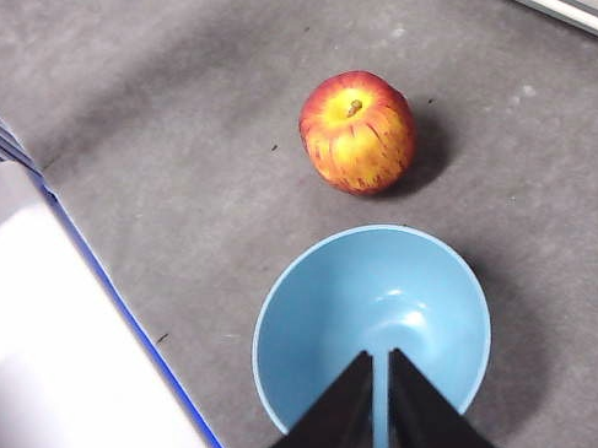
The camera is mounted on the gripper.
To reach the apple, the hand has to go left.
Measured at the fingertips, my distance to the blue bowl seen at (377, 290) is 21 centimetres.
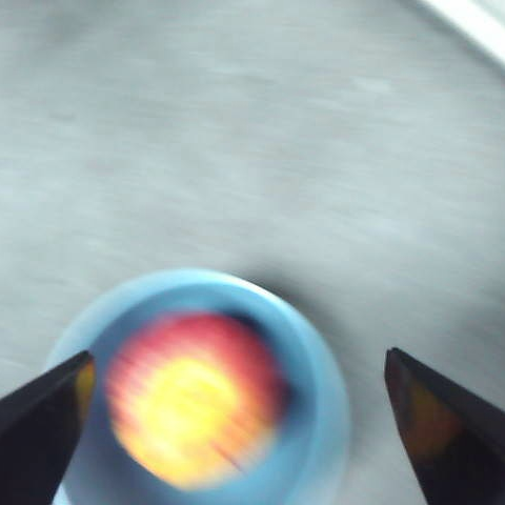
To reach the apple, the hand has to go left.
Measured at the fingertips, my distance to the blue bowl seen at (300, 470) is 12 centimetres.
